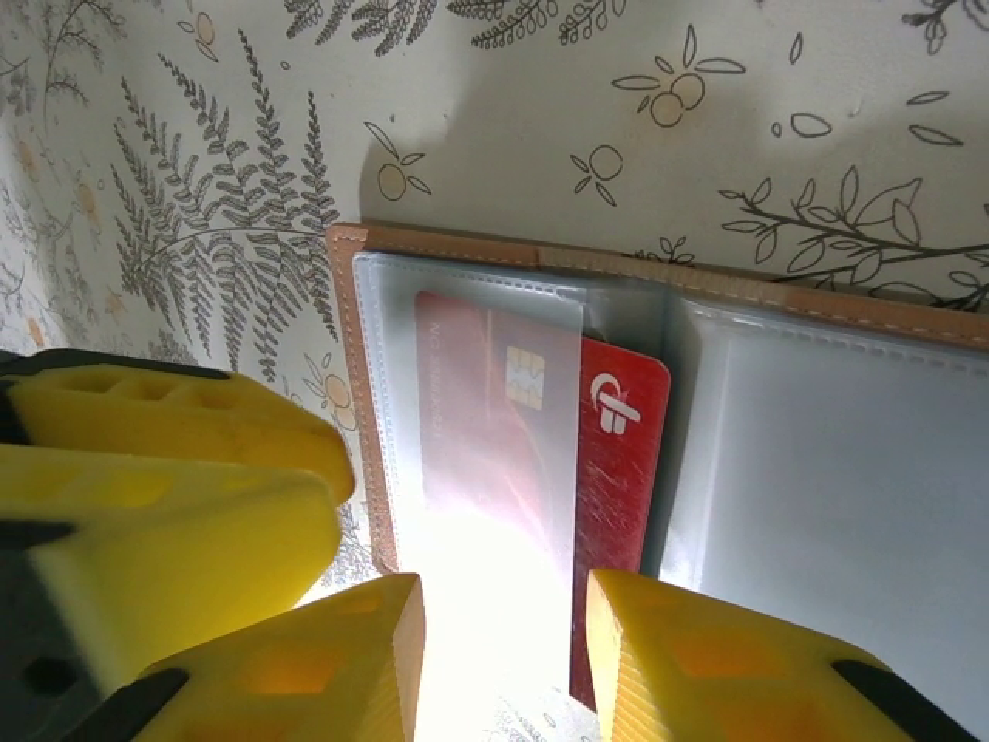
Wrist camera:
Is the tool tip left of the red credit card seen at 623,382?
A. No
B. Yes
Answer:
B.
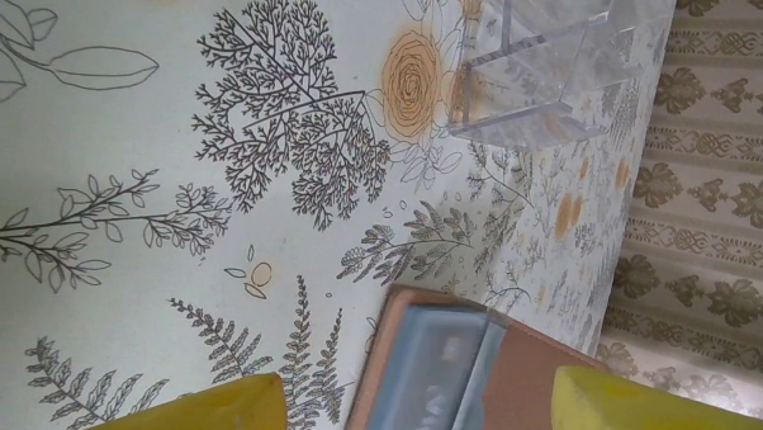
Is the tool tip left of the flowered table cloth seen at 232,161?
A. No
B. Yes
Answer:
A.
